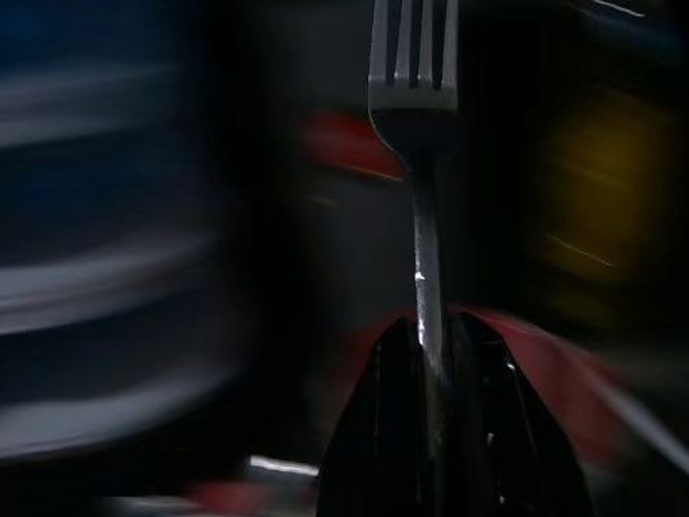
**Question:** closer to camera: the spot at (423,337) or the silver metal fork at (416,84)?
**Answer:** the spot at (423,337)

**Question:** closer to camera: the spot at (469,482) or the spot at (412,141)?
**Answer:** the spot at (469,482)

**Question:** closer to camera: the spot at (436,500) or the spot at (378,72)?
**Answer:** the spot at (436,500)

